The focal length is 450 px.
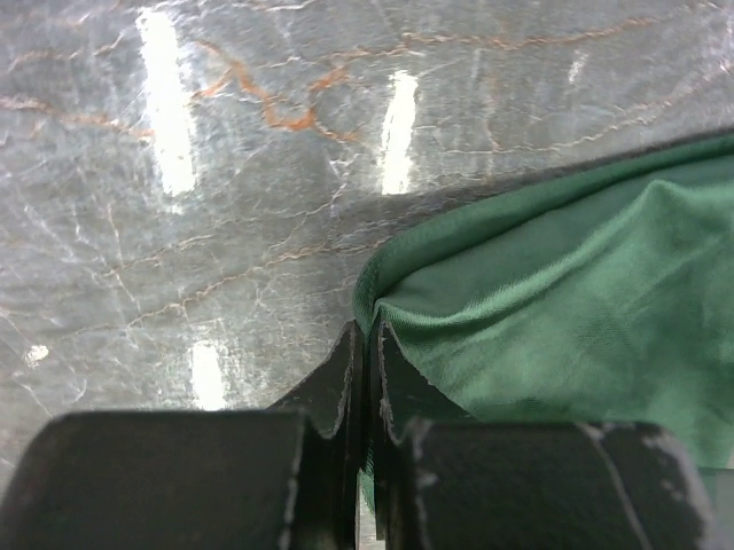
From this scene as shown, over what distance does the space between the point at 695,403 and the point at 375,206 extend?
221 millimetres

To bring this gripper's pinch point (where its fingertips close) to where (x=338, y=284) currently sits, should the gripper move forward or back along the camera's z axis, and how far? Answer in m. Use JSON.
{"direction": "forward", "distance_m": 0.037}

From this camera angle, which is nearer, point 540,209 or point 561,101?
point 561,101

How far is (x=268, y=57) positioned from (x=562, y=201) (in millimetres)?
121

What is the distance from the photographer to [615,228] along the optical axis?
7.14 inches

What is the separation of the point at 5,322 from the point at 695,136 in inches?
10.97

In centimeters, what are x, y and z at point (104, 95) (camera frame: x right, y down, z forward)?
(-8.2, -5.5, 13.6)

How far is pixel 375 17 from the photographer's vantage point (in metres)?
0.136

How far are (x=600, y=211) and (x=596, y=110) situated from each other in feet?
0.127

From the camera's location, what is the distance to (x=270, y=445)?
1.29 inches

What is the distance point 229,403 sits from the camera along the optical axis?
0.697ft

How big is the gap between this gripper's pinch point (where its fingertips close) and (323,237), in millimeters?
45

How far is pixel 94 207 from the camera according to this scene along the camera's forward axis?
6.06 inches

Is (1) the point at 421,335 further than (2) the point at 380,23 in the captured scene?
Yes

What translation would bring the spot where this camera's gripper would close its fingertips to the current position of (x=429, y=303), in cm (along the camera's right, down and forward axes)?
(2.3, -0.9, 2.3)

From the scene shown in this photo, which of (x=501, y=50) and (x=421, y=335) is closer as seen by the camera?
(x=501, y=50)

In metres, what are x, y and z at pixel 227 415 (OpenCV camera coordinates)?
(-0.011, 0.011, 0.035)

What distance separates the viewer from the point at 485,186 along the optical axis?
17.2 centimetres

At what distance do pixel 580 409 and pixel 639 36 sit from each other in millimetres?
178

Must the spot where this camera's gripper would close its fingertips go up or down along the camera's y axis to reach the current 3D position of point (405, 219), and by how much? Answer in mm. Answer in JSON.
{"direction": "up", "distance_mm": 41}

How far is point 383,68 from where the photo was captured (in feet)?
0.473

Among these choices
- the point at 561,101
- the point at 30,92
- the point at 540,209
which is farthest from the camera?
the point at 540,209

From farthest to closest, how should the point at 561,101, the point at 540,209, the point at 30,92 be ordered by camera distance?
the point at 540,209, the point at 561,101, the point at 30,92

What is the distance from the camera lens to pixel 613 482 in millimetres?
31

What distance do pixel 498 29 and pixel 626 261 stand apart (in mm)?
115

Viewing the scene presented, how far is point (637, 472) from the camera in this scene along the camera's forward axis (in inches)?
1.24

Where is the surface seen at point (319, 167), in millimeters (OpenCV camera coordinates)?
(-19, -38, 159)
